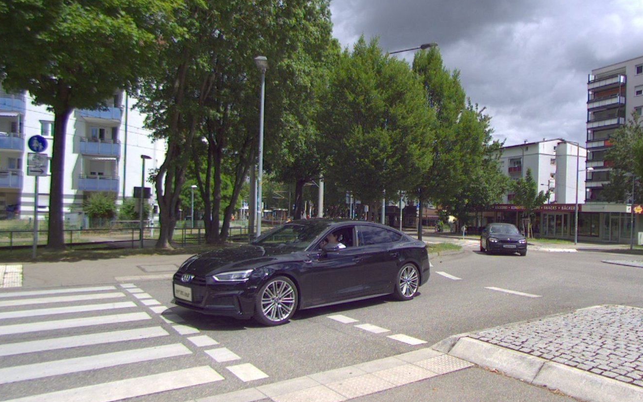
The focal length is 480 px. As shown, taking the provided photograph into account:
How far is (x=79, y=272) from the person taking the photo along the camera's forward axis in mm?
10510

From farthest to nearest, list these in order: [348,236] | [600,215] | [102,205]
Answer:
[600,215], [102,205], [348,236]

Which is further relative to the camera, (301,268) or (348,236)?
(348,236)

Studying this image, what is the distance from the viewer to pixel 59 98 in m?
15.1

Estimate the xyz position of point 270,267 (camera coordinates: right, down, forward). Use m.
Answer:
(-0.69, 0.88, 6.63)

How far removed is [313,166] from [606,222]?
29962 mm

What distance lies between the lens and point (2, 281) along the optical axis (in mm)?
9506

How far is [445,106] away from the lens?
20.6 metres

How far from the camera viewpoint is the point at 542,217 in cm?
5138

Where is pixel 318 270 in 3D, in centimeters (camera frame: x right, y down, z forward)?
(-3, 97, 707)

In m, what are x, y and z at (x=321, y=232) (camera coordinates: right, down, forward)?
(0.01, 0.56, 8.99)

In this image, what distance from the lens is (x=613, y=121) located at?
2538 inches

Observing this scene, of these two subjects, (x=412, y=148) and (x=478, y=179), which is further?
(x=478, y=179)

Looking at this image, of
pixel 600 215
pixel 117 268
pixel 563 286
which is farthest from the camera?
pixel 600 215

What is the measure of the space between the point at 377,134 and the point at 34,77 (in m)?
9.79

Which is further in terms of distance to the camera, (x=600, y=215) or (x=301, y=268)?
(x=600, y=215)

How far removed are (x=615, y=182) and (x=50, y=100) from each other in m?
58.8

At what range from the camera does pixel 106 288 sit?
8.81 m

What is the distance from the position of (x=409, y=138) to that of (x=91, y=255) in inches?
387

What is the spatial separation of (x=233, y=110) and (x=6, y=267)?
1140 cm

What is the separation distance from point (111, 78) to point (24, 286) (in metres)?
7.65

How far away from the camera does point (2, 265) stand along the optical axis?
35.4 ft

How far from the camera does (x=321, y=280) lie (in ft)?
23.0
